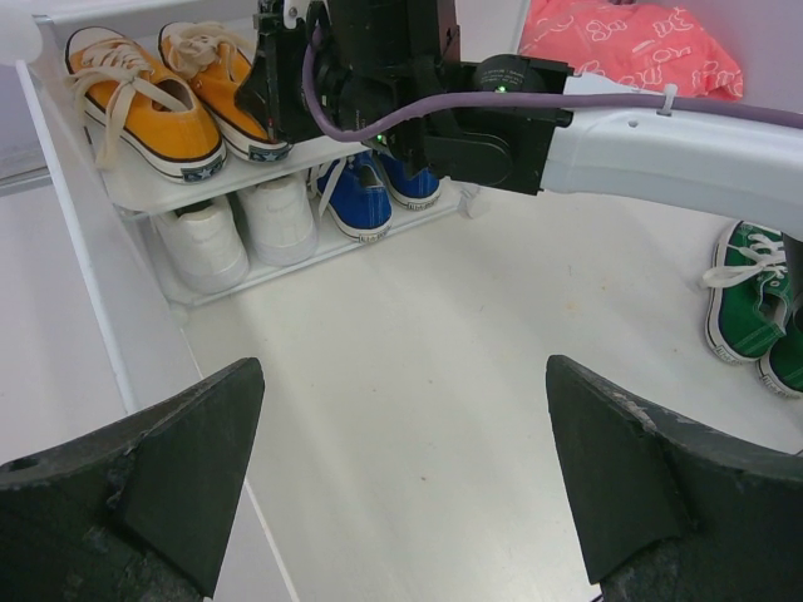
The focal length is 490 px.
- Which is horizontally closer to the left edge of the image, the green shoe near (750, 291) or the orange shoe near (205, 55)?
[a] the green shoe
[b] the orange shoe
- [b] the orange shoe
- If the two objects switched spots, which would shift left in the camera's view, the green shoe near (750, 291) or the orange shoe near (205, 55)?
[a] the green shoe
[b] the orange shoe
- [a] the green shoe
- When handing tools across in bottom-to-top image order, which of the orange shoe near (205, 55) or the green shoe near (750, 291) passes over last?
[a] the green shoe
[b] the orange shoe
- [b] the orange shoe
